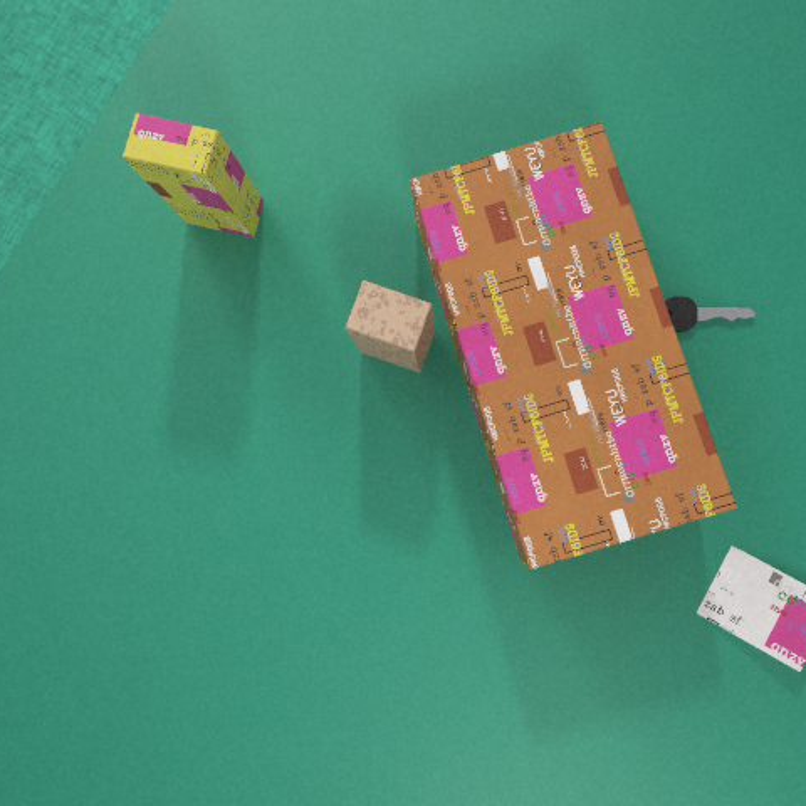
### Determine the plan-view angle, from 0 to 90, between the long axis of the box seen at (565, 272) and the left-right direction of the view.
74 degrees

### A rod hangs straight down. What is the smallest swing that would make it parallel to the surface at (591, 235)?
90 degrees

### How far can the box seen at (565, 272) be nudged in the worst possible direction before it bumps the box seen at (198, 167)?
97 millimetres

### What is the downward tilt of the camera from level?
82 degrees

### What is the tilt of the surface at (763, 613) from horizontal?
10 degrees

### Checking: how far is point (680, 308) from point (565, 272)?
98 millimetres

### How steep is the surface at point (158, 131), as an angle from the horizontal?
0 degrees

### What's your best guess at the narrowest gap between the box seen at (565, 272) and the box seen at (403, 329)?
8 millimetres

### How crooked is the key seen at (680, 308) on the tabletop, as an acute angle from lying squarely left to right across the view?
2 degrees

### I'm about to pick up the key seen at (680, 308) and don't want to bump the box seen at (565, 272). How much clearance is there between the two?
15 millimetres

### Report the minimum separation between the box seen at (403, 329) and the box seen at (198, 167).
91 millimetres

